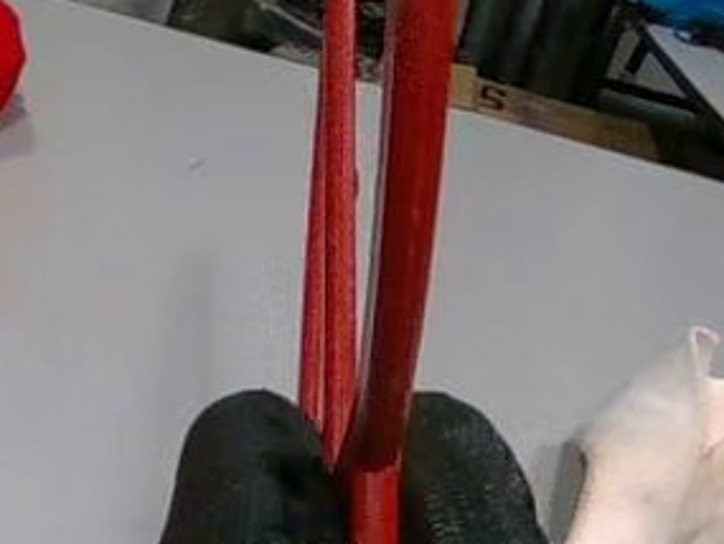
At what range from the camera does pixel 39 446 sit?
0.912 ft

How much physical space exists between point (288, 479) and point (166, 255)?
346mm

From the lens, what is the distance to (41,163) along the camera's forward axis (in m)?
0.460

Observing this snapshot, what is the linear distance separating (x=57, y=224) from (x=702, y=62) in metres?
1.005

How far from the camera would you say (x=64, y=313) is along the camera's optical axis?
1.136 feet

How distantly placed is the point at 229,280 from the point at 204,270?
0.012 meters

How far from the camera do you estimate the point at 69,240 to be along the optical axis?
1.305ft

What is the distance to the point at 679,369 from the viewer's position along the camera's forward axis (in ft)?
1.138

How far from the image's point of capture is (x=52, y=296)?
355 millimetres

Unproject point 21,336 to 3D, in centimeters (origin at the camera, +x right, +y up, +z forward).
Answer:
(-11.2, -2.1, 32.6)

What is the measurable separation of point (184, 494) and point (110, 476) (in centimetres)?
21.3

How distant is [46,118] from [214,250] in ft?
0.495

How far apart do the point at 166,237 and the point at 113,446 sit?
0.150 m

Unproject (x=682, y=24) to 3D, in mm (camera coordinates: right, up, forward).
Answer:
(404, 313, 1397)

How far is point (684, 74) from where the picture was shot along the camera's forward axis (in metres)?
1.146

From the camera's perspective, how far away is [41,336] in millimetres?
329

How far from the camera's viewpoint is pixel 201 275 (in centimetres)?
40.0

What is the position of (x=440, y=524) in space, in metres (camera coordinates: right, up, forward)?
(0.005, -0.017, 0.068)
